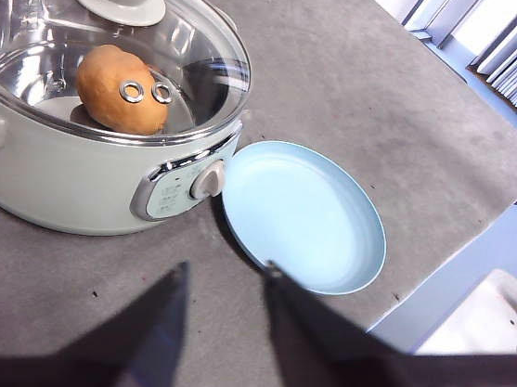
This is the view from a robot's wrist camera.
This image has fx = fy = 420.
Work out how the tool tip must move in its own frame to touch the orange-brown potato seen at x=120, y=88.
left 8.9 centimeters, up 2.7 centimeters, forward 24.7 centimeters

i need the depth for the pot seen at x=63, y=166
28.4 centimeters

tool tip to the light-blue plate seen at x=304, y=215, distance please
35.8 centimeters

What's the sideways correction so the jaws line up with the pot seen at x=63, y=166?
left 11.0 centimeters

